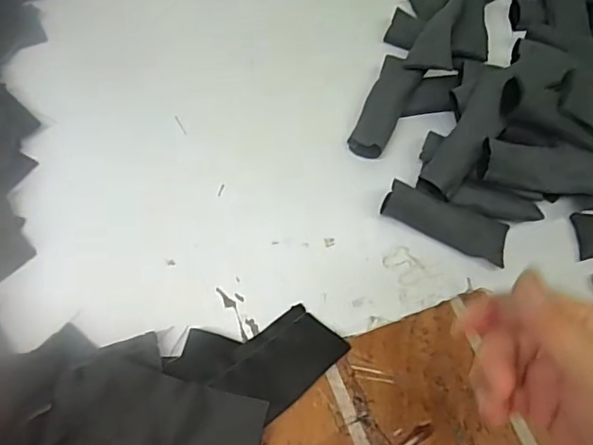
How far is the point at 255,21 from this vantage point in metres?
0.57

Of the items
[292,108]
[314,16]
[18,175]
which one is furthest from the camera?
[314,16]

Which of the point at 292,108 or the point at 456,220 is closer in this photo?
the point at 456,220

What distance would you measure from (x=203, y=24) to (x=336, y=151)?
0.21 m

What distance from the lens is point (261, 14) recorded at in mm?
580

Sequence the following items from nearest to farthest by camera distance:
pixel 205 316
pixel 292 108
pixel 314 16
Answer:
pixel 205 316
pixel 292 108
pixel 314 16

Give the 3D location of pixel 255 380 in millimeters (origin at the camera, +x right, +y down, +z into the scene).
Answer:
(-28, 106, 366)

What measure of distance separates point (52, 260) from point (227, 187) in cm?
14.7

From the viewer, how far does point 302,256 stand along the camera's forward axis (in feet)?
1.43

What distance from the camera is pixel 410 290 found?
42.6 cm

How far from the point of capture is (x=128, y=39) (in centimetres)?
54.9

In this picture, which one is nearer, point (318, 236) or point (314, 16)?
point (318, 236)

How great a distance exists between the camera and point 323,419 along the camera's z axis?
365 millimetres

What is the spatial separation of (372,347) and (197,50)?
1.116 feet

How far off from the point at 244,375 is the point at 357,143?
222 mm

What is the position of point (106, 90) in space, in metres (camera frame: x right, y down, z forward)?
(-0.176, -0.122, 0.511)

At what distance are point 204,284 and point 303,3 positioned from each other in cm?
34.3

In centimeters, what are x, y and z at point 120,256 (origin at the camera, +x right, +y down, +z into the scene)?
(-13.8, 2.7, 43.2)

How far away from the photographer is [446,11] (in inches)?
19.91

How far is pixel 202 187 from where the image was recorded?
464 mm

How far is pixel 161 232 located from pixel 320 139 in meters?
0.16

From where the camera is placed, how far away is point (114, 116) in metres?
0.50

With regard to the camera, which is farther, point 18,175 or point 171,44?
point 171,44
